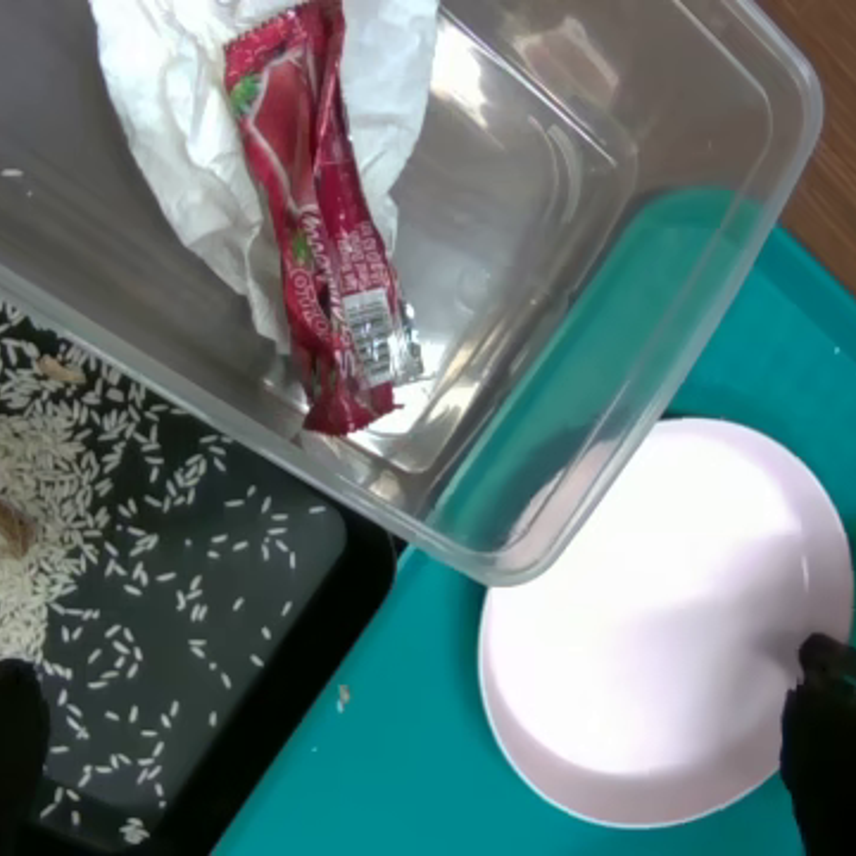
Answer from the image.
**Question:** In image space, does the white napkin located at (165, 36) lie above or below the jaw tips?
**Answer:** Above

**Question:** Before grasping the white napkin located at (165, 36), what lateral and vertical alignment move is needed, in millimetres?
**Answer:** Left 79 millimetres, up 77 millimetres

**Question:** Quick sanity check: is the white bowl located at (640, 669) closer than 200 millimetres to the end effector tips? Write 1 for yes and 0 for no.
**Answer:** 0

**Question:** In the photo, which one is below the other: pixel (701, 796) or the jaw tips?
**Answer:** Pixel (701, 796)

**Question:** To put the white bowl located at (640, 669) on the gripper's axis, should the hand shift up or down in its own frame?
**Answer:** Down

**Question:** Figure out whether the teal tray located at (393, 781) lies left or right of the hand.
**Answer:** Left

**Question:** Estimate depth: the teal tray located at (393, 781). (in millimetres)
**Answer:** ~334 millimetres

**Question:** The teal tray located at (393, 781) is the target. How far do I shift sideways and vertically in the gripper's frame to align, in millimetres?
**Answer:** Left 11 millimetres, down 211 millimetres

